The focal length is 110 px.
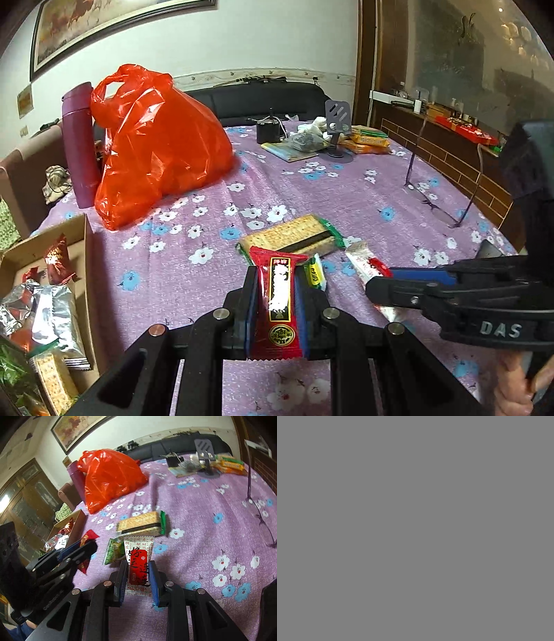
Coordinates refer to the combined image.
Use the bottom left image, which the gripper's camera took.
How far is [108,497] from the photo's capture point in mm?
341

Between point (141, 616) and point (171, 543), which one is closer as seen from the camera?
point (141, 616)

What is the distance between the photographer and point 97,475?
11.27 inches

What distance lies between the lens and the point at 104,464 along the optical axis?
0.276 m

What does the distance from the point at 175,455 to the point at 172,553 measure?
15.48 inches

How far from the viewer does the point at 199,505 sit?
189mm

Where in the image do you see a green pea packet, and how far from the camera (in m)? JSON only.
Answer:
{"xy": [114, 550], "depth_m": 0.179}

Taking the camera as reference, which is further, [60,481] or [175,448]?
[60,481]

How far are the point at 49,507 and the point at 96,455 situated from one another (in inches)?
129.29

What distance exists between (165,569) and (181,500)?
162mm

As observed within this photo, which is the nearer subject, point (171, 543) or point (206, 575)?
point (206, 575)

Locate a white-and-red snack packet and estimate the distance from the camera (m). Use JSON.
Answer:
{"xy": [138, 565], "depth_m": 0.115}

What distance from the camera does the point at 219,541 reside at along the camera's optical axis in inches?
5.11

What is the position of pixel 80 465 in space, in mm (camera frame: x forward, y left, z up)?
(322, 231, 288)

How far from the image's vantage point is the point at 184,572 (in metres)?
0.132

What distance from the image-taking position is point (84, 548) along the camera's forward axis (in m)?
0.130

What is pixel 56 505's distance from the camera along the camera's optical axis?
2.530m

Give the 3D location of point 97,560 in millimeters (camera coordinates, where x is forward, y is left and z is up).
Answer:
(215, 86, -56)

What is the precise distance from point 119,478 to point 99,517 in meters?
0.144
